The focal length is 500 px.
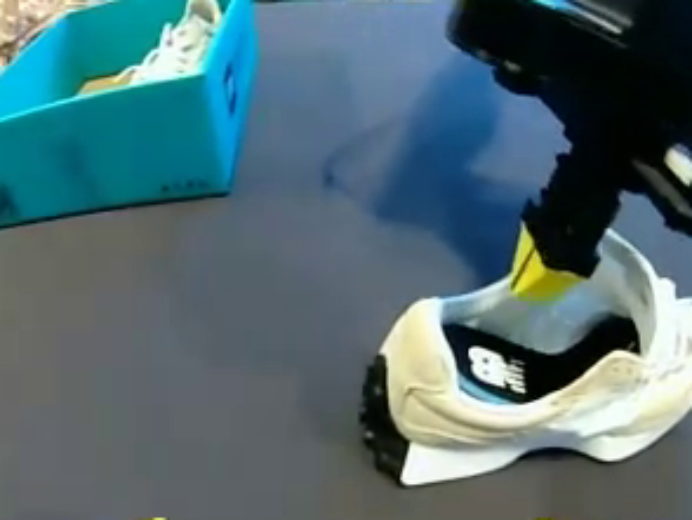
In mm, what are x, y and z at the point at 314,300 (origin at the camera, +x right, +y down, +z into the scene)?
(-26, 32, 405)

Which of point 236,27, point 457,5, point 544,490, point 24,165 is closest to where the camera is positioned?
point 457,5

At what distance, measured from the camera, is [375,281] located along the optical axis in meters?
0.418

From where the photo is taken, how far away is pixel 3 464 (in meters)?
0.299

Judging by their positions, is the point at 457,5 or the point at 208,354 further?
the point at 208,354

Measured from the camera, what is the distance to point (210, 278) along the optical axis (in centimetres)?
42.3

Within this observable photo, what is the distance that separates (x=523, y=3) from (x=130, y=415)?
1.152 ft

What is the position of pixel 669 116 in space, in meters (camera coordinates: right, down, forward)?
(0.120, -0.060, 0.155)

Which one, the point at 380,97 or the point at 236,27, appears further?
the point at 380,97

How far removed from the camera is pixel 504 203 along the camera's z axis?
1.614 feet

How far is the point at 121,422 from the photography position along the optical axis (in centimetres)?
32.9

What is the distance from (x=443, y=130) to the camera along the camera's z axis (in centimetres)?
58.4

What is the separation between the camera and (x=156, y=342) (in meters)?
0.378

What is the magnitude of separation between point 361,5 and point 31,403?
916mm

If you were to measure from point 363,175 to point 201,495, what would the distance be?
0.351m

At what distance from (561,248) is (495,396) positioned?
0.299ft

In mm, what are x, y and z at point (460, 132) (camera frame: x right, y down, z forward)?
(136, -157, 582)

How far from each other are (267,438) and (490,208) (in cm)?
31.2

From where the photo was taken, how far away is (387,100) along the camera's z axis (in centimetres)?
63.6

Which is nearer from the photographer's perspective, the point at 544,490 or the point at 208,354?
the point at 544,490

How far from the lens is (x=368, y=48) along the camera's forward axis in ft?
2.498

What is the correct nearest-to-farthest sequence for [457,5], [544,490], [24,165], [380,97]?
[457,5] → [544,490] → [24,165] → [380,97]

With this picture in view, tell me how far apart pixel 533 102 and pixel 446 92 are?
12.5 cm
